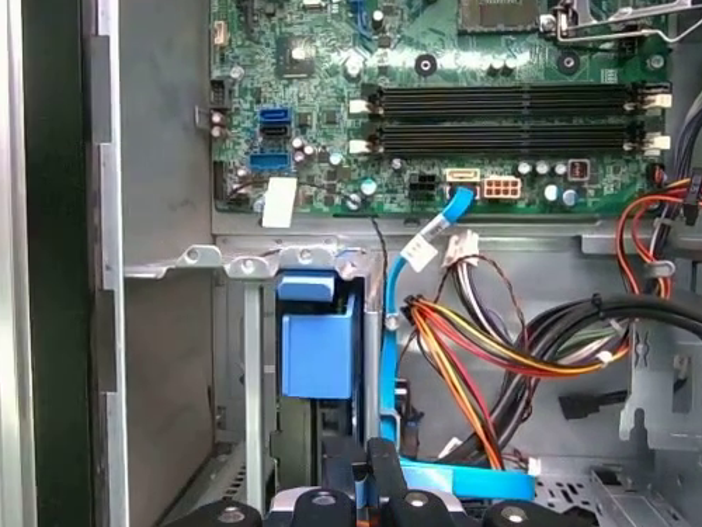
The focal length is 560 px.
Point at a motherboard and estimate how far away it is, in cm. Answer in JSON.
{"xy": [412, 52], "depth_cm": 30.2}
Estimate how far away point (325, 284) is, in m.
0.167
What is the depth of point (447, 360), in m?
0.254
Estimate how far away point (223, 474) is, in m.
0.284
